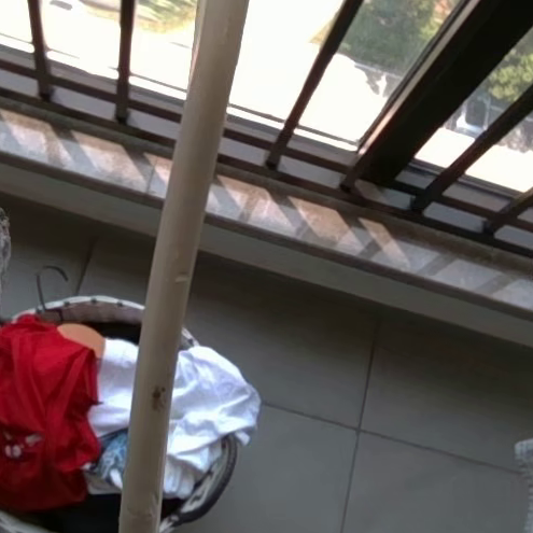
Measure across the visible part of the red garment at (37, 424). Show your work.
Physical span: about 23.2 cm
Endpoints: (13, 510), (62, 336)
Span in pixels = sqrt((62 - 13)^2 + (510 - 336)^2) = 181 px
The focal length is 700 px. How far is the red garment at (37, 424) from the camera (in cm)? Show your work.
Distance from the camera = focal length * physical span / span in pixels = 700 * 23.2 / 181 = 89.7 cm
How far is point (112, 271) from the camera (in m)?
1.353
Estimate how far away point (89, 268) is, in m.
1.348
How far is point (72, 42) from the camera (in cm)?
102.8
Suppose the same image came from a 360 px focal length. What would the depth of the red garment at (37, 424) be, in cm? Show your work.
Distance from the camera = focal length * physical span / span in pixels = 360 * 23.2 / 181 = 46.1 cm
